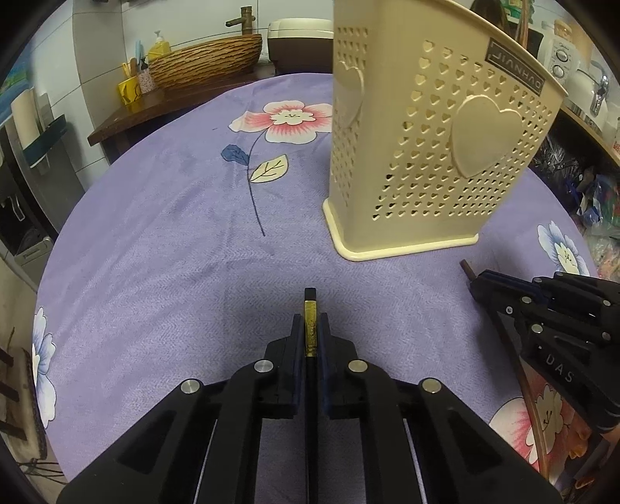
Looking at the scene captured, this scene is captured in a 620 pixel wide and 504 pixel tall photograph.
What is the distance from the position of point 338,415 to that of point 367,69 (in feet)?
0.40

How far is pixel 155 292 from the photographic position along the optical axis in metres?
0.13

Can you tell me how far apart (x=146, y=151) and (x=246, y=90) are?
0.682 ft

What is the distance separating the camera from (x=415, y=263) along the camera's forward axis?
15.5 cm

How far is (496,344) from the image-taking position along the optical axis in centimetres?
11.9

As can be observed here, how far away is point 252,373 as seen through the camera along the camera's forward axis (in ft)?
0.24

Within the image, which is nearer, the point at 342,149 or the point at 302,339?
the point at 302,339

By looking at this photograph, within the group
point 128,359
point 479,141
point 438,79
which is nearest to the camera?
point 438,79

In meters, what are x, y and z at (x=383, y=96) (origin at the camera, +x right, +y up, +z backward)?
(0.026, 0.059, -0.068)

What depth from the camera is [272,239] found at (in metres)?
0.16

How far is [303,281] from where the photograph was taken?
0.14 m

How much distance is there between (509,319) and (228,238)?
196 millimetres

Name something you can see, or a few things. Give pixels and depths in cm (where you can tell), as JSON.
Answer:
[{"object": "cream utensil holder", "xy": [430, 155], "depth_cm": 9.3}, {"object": "gold band", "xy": [310, 330]}, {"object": "rice cooker", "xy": [298, 43]}, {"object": "woven basket", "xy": [205, 60]}, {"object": "purple flowered tablecloth", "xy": [174, 252], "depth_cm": 15.2}, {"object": "yellow cup", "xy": [130, 89]}]

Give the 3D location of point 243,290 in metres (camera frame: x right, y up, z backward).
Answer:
(-0.041, -0.018, -0.139)

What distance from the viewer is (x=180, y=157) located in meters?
0.23

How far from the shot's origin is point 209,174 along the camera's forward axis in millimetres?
204

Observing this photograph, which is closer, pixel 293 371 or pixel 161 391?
pixel 293 371
